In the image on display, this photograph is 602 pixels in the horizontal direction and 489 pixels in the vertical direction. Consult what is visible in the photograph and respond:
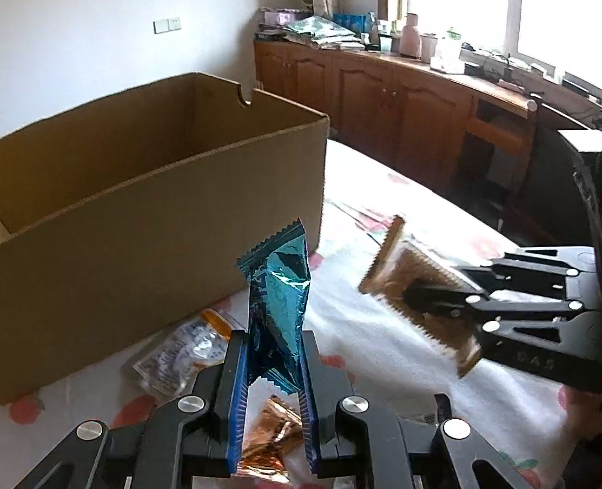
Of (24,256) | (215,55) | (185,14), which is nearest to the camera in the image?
(24,256)

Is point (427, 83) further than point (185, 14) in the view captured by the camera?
No

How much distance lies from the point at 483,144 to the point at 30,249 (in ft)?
4.649

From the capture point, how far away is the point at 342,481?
0.506 ft

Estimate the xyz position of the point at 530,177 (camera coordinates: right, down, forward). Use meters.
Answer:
(0.682, -0.201, 0.802)

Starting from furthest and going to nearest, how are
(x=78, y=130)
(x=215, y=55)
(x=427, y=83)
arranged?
(x=215, y=55), (x=427, y=83), (x=78, y=130)

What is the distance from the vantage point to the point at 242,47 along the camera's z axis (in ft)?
5.791

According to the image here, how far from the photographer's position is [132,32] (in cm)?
132.4

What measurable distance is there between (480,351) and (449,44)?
1394mm

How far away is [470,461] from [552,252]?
0.678 ft

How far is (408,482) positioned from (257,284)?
0.270 ft

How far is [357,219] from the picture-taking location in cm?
33.5

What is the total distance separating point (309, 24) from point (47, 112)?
1.444 meters

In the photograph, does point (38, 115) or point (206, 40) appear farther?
point (206, 40)

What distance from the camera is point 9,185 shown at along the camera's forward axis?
9.13 inches

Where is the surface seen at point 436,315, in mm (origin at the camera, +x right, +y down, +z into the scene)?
(84, 42, 190)

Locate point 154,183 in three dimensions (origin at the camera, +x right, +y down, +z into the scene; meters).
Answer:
(-0.076, -0.033, 0.161)

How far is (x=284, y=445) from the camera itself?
171 mm

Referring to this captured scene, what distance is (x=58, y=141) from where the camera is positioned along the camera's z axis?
252mm

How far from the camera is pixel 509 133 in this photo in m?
0.934

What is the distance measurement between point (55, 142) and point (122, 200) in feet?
0.626

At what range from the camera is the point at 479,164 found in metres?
1.230

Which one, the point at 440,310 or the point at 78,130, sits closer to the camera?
the point at 440,310
